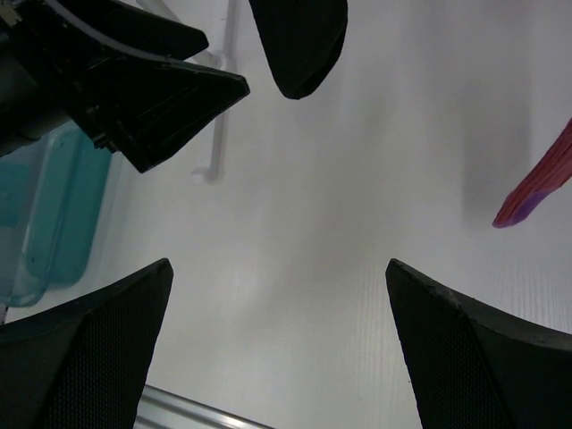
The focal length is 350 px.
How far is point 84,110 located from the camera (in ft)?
0.623

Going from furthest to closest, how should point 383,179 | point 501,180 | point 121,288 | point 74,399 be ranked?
point 383,179 > point 501,180 > point 121,288 > point 74,399

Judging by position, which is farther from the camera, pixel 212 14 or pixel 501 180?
pixel 212 14

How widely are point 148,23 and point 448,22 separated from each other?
36.3 centimetres

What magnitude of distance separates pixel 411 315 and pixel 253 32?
555 millimetres

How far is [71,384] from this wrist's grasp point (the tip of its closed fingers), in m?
0.085

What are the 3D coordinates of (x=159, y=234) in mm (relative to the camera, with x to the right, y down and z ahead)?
(-200, 27, 552)

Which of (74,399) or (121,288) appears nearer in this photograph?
(74,399)

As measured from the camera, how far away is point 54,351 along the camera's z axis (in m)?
0.073

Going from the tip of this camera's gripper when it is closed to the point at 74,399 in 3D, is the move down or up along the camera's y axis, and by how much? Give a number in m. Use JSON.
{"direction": "down", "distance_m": 0.022}

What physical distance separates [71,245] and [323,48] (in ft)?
1.736

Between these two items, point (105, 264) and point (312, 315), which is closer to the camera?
point (312, 315)

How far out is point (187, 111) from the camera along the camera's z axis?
21.1 centimetres

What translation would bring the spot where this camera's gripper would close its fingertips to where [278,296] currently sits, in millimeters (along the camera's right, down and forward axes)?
(-6, 81, 302)

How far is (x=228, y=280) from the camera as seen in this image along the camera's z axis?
1.592 ft

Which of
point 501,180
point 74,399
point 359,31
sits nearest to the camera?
point 74,399

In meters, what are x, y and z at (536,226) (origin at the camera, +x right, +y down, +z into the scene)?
(0.255, 0.009, 0.352)

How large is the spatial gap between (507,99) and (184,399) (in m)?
0.548

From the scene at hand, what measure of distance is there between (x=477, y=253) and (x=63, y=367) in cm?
38.7

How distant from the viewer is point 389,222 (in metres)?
0.413

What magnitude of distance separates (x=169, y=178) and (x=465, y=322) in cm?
54.4

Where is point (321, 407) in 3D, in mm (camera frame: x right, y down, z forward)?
(41, 219, 402)

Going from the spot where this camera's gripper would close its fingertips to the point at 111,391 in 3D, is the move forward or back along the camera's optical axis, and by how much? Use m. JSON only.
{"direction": "back", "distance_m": 0.052}

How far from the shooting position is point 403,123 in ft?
1.408

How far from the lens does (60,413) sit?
0.076 metres

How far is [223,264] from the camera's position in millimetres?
494

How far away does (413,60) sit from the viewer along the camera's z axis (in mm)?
440
